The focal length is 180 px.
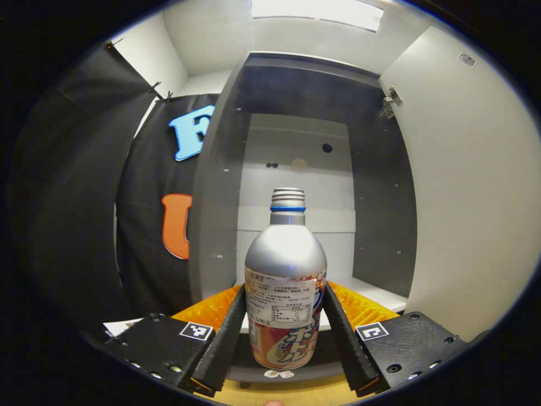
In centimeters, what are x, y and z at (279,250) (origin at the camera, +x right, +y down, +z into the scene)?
(0.5, 3.3, 10.7)

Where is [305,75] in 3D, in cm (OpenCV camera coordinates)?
(7.2, -34.7, 32.6)

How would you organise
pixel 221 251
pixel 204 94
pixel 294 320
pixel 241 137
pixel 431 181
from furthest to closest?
1. pixel 204 94
2. pixel 241 137
3. pixel 221 251
4. pixel 431 181
5. pixel 294 320

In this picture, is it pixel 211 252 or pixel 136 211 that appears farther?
pixel 136 211

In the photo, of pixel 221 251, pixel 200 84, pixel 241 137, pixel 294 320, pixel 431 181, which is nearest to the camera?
pixel 294 320

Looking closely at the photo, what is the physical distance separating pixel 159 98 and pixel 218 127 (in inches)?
43.96

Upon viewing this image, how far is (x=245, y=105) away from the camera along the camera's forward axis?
0.415 metres

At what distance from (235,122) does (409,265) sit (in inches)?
18.43

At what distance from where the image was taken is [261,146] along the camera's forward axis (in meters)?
0.538

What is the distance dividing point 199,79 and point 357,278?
6.404 ft

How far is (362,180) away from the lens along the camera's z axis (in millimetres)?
472

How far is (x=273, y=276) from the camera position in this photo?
0.100 metres

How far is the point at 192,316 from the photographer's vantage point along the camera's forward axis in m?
0.086

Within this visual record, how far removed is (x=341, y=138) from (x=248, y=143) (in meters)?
0.318

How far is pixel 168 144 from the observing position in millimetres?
753

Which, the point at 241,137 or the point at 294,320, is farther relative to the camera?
the point at 241,137

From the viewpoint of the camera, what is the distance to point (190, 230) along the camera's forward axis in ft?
0.665

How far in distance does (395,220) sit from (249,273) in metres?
0.336

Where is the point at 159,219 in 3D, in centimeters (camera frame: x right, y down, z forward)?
(-46.4, 7.7, 65.0)

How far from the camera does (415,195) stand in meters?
0.244

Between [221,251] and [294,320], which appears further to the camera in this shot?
[221,251]

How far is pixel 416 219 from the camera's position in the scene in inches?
9.50

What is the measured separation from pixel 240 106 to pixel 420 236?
467 millimetres
